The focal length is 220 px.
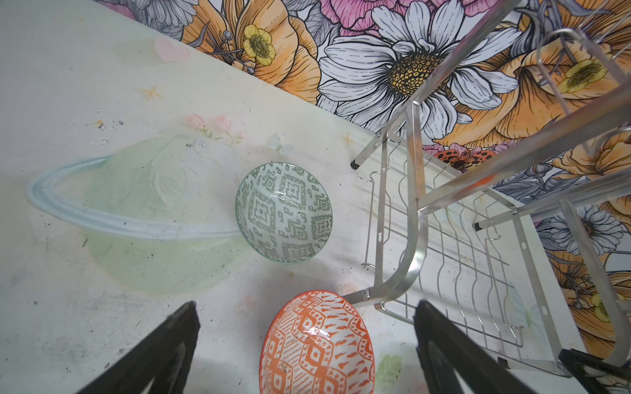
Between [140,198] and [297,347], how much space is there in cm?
23.2

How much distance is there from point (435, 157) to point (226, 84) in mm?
491

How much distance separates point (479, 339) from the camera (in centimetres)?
35.9

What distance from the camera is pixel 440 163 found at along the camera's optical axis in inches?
21.12

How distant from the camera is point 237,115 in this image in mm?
360

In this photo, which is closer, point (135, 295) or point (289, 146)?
point (135, 295)

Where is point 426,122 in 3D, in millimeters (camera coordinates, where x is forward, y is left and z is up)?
(473, -255, 134)

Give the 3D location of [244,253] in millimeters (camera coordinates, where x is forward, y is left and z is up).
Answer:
(273, 78, -74)

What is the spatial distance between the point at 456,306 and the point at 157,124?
0.527m

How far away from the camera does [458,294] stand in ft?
1.250

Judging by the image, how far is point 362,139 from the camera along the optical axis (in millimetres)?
459

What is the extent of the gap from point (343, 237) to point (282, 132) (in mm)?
192

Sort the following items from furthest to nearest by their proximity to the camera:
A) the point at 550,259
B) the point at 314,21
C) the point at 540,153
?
the point at 550,259 > the point at 314,21 > the point at 540,153

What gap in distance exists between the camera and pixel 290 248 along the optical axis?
27.9 cm

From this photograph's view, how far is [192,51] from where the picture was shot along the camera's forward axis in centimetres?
38.0

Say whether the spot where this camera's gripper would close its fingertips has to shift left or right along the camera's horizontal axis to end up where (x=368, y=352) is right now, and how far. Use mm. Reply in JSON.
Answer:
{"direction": "right", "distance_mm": 64}

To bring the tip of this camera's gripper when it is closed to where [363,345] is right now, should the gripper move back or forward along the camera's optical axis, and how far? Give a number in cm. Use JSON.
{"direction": "forward", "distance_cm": 13.9}

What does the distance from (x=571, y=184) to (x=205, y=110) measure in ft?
2.858

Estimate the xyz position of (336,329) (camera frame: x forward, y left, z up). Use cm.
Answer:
(24.1, -3.2, -14.3)

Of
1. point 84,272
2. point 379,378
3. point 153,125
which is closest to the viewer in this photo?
point 84,272

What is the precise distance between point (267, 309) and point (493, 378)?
234 millimetres

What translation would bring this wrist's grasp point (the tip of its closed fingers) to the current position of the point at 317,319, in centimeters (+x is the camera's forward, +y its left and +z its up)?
(14.6, -1.2, -8.1)

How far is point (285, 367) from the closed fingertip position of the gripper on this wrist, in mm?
168

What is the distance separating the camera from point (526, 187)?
1.969 feet

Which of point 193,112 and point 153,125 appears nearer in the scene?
point 153,125

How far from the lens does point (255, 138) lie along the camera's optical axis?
354mm

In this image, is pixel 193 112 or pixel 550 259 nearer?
pixel 193 112
